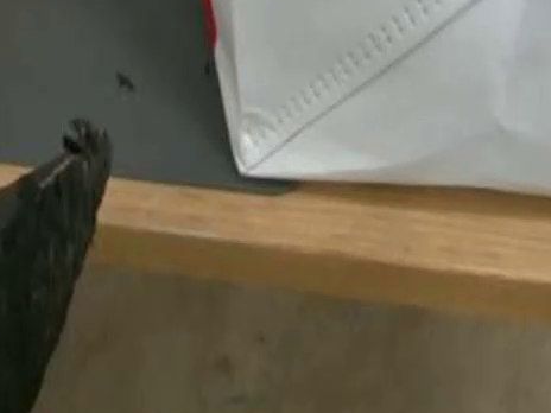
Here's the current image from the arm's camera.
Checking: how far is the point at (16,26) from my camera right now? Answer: about 33.6 centimeters
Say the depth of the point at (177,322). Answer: about 107.8 centimeters
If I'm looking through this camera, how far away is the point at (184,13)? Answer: about 33.4 centimeters
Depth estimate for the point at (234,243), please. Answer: about 24.3 centimeters
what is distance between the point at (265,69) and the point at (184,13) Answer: about 12.9 centimeters
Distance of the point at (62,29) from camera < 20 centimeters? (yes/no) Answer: no
